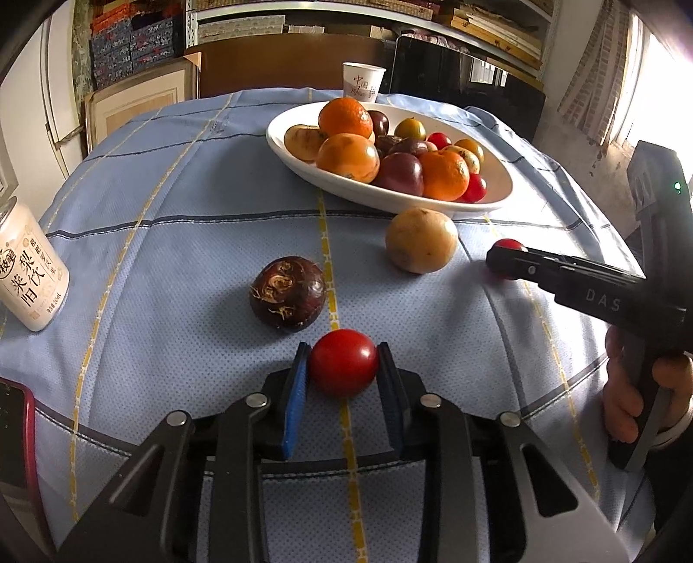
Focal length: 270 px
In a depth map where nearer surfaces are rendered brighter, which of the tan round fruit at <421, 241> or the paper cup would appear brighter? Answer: The tan round fruit
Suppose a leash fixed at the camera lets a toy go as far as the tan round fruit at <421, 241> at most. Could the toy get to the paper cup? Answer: No
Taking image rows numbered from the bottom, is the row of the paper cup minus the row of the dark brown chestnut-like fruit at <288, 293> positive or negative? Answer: Positive
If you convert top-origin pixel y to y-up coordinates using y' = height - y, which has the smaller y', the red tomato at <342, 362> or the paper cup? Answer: The red tomato
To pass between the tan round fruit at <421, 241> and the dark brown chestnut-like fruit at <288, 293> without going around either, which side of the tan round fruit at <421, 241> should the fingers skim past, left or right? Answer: Left
